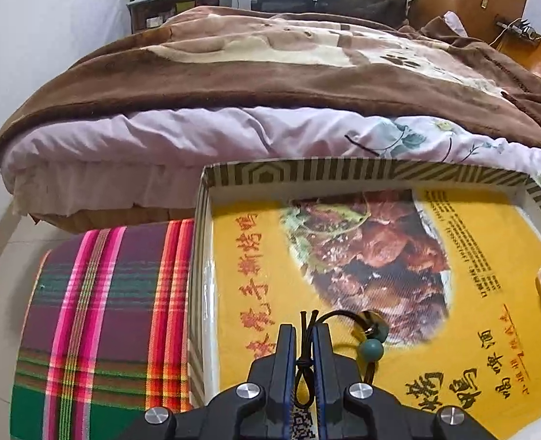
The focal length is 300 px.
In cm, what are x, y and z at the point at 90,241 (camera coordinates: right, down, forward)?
(-14.6, 1.3, 20.7)

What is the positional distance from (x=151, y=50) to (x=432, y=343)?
2.403 ft

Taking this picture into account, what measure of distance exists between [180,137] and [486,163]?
0.515 metres

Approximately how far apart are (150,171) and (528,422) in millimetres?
544

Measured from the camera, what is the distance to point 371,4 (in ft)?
5.563

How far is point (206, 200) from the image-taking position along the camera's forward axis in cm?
20.5

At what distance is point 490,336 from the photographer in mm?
142

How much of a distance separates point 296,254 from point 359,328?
63mm

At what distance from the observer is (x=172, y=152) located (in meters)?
0.432

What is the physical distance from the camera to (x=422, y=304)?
163 mm

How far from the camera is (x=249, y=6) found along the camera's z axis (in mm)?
1897

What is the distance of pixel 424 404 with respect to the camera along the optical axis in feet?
0.391

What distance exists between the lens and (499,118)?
1.912 ft

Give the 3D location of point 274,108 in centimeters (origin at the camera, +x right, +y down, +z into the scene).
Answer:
(0.3, -18.2, 46.3)

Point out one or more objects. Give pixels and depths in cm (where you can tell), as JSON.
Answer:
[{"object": "bed", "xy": [290, 77], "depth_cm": 55.8}, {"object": "thin black cord bracelet", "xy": [339, 333]}, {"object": "shallow box tray", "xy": [358, 171], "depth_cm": 22.4}, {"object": "glossy yellow printed sheet", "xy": [469, 304], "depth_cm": 16.0}]

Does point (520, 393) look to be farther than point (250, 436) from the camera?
Yes

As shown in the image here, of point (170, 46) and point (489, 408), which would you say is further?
point (170, 46)

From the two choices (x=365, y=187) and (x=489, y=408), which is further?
(x=365, y=187)
